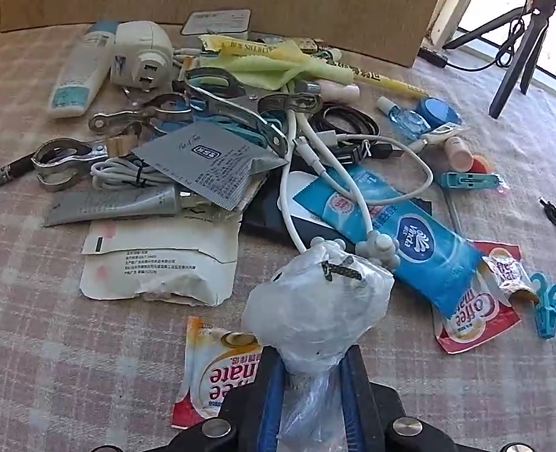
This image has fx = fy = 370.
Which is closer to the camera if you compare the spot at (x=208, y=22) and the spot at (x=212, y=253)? spot at (x=212, y=253)
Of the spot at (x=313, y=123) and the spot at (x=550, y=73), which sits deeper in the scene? spot at (x=550, y=73)
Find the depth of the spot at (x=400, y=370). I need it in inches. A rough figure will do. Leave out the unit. 8
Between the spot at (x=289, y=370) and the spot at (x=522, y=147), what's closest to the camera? spot at (x=289, y=370)
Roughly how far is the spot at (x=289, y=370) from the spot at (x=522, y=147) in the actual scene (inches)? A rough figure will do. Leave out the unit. 16
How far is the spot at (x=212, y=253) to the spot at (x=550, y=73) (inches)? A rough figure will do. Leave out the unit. 28
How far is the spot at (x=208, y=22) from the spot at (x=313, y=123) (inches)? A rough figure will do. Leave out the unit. 6
